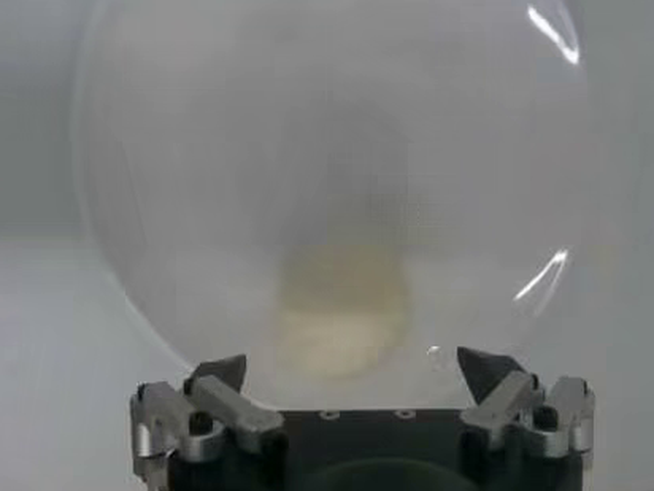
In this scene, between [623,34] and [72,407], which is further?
[623,34]

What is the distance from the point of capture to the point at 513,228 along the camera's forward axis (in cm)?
35.3

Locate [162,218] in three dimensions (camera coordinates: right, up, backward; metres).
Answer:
(-0.089, 0.015, -0.283)

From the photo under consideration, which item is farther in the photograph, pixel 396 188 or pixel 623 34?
pixel 623 34

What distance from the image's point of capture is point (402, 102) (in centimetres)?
32.2

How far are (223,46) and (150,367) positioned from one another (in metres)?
0.18

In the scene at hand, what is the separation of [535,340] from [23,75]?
0.35 metres

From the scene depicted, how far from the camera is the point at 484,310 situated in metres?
0.35

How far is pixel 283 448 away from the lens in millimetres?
152

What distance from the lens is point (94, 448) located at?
0.29 meters

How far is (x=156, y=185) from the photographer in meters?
0.28

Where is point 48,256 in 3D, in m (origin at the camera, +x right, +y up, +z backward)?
(-0.148, -0.006, -0.277)

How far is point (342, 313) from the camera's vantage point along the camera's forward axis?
0.32 m

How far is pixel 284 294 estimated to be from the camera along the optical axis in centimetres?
31.1

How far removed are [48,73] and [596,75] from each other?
0.35 m

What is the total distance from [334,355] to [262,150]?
0.428 feet

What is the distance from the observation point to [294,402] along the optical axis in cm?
31.7

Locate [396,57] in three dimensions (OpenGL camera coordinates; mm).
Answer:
(42, 114, -317)

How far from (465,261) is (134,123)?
219mm

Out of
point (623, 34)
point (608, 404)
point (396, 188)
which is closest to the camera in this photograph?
point (396, 188)

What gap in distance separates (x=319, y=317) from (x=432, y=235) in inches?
3.51

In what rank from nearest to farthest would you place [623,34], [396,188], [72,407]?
[72,407] < [396,188] < [623,34]

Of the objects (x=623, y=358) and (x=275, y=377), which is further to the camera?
(x=623, y=358)
